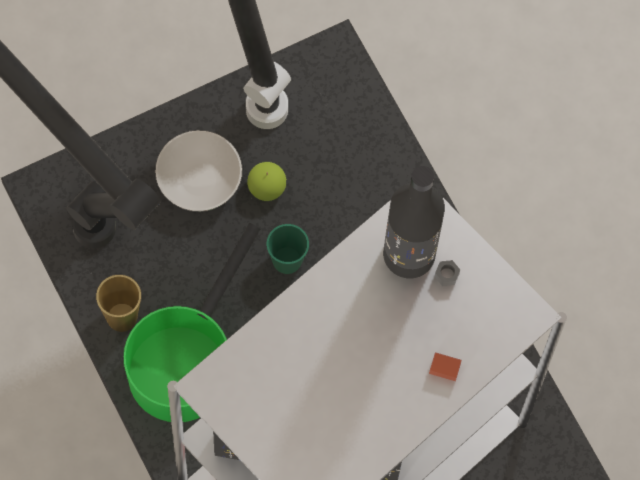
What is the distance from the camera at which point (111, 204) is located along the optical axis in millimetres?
3840

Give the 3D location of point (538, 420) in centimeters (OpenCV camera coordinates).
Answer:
(35.8, 29.5, 406.5)

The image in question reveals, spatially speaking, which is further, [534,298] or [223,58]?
[223,58]

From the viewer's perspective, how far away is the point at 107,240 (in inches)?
162.77

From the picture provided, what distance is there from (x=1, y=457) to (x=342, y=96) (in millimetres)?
1077

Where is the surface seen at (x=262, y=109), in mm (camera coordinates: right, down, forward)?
(-97, -220, 4190)

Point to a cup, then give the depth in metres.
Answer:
(287,247), 4.154 metres

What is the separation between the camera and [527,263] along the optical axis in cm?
496.1

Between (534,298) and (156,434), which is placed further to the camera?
(156,434)

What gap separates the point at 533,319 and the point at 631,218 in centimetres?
149.7

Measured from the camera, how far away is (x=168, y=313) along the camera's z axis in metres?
4.035

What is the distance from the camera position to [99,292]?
4013 mm

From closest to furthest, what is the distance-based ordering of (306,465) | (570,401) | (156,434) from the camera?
(306,465) < (156,434) < (570,401)

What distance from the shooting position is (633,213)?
16.416 ft

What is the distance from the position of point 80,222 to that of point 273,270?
33.4 centimetres

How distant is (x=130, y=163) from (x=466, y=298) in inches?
34.03

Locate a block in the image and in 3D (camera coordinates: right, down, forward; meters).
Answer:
(445, 366), at (0.177, 0.178, 3.501)

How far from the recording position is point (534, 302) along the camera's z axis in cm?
355.6

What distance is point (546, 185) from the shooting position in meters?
5.020
